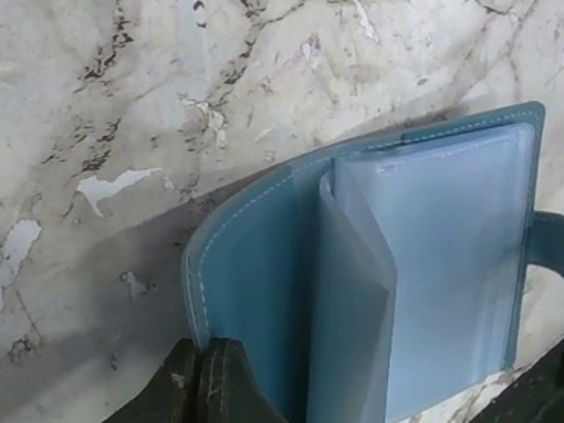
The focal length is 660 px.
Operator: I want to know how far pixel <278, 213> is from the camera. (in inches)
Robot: 6.7 in
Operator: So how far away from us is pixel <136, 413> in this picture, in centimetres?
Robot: 9.4 cm
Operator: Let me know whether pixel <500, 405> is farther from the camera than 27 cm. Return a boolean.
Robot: true
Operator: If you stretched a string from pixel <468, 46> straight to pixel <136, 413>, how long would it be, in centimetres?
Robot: 17.8 cm
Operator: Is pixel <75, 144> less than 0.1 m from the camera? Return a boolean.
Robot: false
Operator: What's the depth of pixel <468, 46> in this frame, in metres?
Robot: 0.228 m
